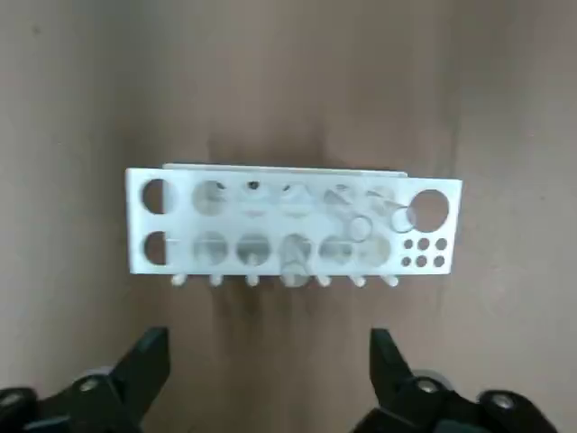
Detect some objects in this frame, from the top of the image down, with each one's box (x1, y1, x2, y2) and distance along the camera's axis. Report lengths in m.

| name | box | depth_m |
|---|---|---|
| white test tube rack | [126, 164, 462, 287] | 0.232 |
| clear plastic test tube | [324, 189, 373, 243] | 0.235 |
| clear plastic test tube | [367, 191, 417, 234] | 0.236 |
| clear plastic test tube | [279, 235, 312, 288] | 0.239 |

